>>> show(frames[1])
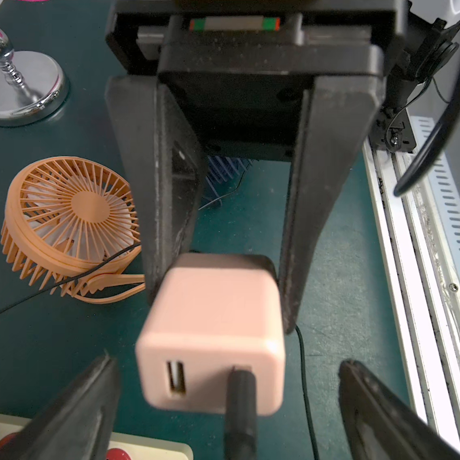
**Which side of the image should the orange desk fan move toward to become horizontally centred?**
Right.

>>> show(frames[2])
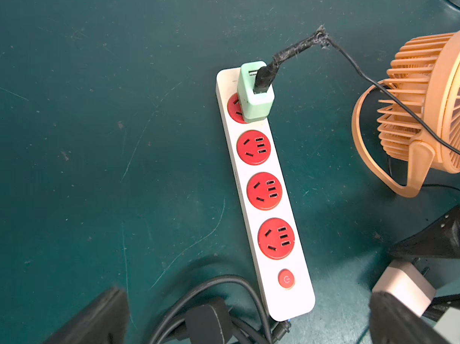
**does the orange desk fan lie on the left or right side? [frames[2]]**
Right.

